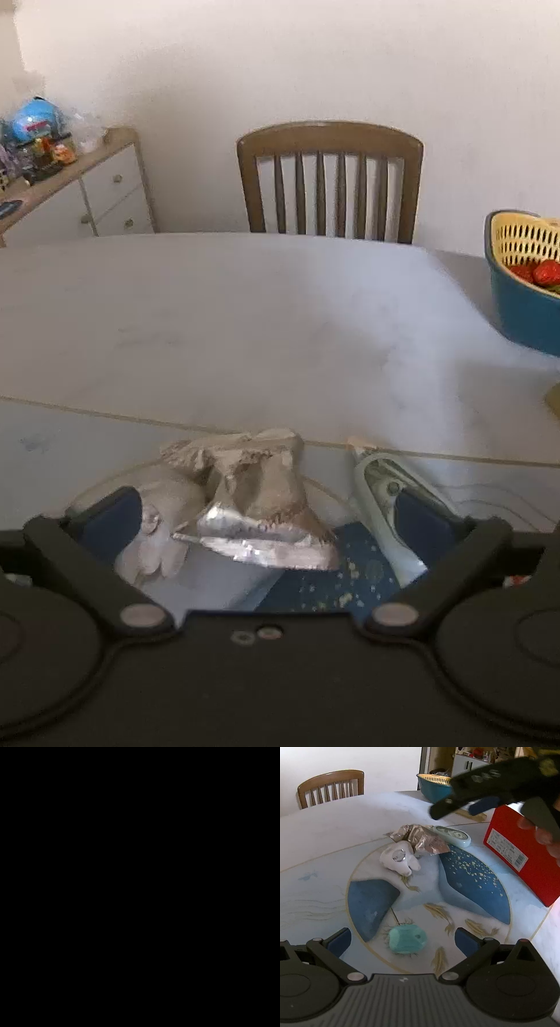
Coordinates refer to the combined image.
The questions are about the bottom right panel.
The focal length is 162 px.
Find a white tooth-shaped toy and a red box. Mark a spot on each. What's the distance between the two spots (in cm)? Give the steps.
White tooth-shaped toy: at (399, 858), depth ≈ 22.5 cm
Red box: at (527, 855), depth ≈ 23.3 cm
Gap across the image ≈ 24.3 cm
Depth gap = 23.3 - 22.5 = 0.8 cm
Straight-line distance = √(gap across the image² + depth gap²) = √(24.3² + 0.8²) = 24.3 cm
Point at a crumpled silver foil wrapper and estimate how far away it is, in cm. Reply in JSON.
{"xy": [422, 839], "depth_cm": 22.9}
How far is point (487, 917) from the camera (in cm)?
20.2
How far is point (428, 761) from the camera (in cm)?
227.7
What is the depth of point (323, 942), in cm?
9.4
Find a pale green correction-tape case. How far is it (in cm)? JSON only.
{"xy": [453, 835], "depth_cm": 30.4}
